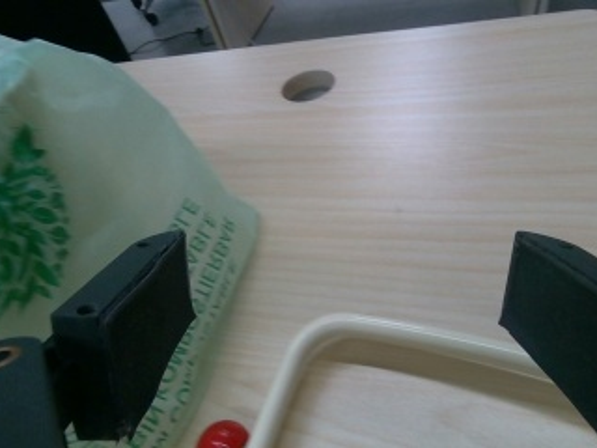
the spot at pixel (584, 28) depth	32.4 cm.
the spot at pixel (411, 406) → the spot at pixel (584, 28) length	33.6 cm.
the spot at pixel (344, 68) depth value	37.1 cm.
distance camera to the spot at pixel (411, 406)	18.1 cm.
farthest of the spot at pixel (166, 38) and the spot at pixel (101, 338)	The spot at pixel (166, 38).
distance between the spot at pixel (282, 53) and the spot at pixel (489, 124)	23.0 cm.
